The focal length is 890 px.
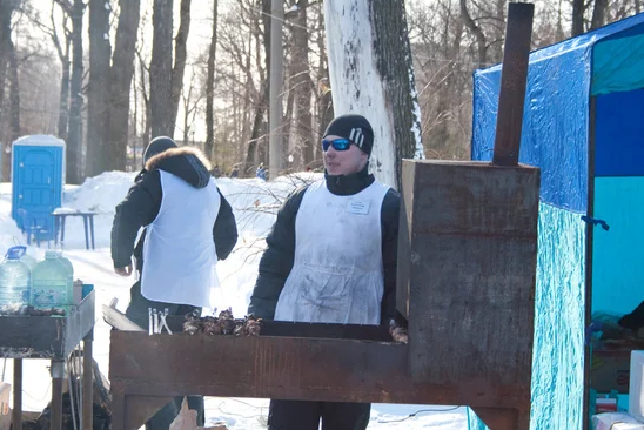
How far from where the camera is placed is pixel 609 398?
12.8 feet

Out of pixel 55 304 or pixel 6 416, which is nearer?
pixel 55 304

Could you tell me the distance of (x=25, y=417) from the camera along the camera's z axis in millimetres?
5288

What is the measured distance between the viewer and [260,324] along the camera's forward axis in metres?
3.49

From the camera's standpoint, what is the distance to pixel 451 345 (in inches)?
124

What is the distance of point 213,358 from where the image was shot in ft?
10.4

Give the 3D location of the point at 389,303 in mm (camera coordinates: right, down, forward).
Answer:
(291, 382, 3841)

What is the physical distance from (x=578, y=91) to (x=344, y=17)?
3615mm

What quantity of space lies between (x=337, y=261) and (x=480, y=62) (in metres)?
26.5

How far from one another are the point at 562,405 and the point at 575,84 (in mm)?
1400

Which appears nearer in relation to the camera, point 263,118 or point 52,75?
point 263,118

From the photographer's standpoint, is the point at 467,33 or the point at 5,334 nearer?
the point at 5,334

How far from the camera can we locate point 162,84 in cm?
2020

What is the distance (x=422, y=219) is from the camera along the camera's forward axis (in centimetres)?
314

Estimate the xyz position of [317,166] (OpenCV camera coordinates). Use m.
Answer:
(-0.04, -0.50, 9.11)

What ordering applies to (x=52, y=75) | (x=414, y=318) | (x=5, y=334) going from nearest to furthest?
(x=414, y=318) → (x=5, y=334) → (x=52, y=75)

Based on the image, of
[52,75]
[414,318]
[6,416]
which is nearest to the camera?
[414,318]

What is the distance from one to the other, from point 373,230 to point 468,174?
703 millimetres

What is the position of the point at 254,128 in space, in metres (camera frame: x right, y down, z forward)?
(-1.99, -2.54, 26.29)

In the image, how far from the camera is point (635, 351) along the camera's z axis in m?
3.74

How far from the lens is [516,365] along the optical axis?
10.4 ft

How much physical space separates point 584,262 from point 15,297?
2.49 metres

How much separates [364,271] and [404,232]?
0.41 meters
